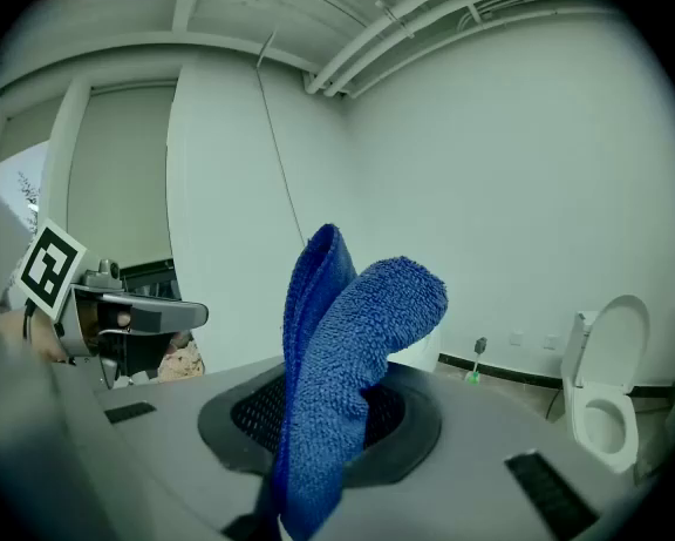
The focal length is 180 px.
Q: how far behind the spot at pixel (x=406, y=285), depth-wise, is the spot at pixel (x=217, y=349)?
A: 837 millimeters
Q: The spot at pixel (x=353, y=358) and the spot at pixel (x=479, y=239): which is further from the camera?
A: the spot at pixel (x=479, y=239)
Q: If you stretched a string from the spot at pixel (x=479, y=239) straight to the spot at pixel (x=387, y=244), how long would it be?
A: 800 millimeters
Q: Not the pixel distance, the real one: how far is the spot at pixel (x=217, y=349) from the spot at pixel (x=406, y=285)?
A: 1240 millimeters
Q: Where along the depth axis is the spot at pixel (x=387, y=244), counting from the camera?
A: 1678 millimeters
Q: Depth reading at the spot at pixel (x=438, y=170)?
A: 1186 millimeters
Q: I'd like to know the distance between the spot at pixel (x=258, y=337) and the spot at pixel (x=438, y=170).
A: 1816 millimeters
Q: depth from camera for the spot at pixel (x=258, y=337)
A: 1100 millimeters
